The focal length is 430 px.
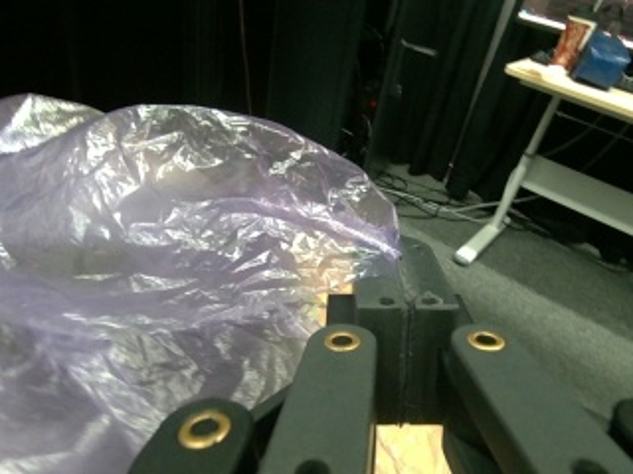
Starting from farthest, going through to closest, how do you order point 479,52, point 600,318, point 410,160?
point 410,160 → point 479,52 → point 600,318

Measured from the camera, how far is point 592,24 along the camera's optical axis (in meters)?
1.198

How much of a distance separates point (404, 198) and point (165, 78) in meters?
1.101

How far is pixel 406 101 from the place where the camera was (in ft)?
6.618

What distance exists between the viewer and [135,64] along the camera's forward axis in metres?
1.479

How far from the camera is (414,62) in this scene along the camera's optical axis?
150.9 cm

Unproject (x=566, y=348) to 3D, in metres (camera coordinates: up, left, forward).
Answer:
(-0.370, -0.827, 1.354)

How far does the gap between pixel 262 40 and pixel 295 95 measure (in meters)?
0.208

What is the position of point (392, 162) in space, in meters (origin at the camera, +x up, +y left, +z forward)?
(0.390, -0.403, 2.235)

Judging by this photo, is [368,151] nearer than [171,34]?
No

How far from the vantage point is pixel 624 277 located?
1.719 metres

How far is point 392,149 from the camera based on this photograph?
6.882ft

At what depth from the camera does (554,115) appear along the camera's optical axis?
5.016 feet

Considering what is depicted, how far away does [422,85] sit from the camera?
6.494 feet

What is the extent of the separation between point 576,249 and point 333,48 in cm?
137.5

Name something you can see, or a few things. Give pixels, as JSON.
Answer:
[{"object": "bag", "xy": [149, 245]}]

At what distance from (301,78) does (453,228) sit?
0.899 m

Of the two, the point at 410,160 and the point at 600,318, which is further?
the point at 410,160
